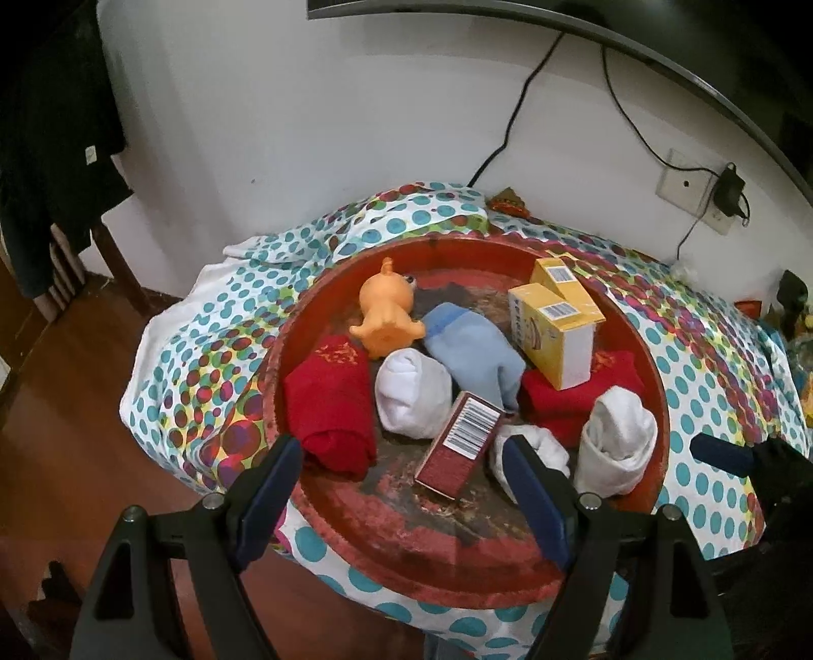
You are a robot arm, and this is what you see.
- With the gripper at the image centre, which of its sides is more likely to bump the round red tray at pixel (656,391), right or left?
- Right.
- If a robot misplaced the biggest white roll at pixel (618,442) onto the orange toy's location, which direction in the image fixes it, left or right?
- Right.
- If a hand at the photo's centre retreats from the biggest white roll at pixel (618,442), does it go left or right?
- Left.
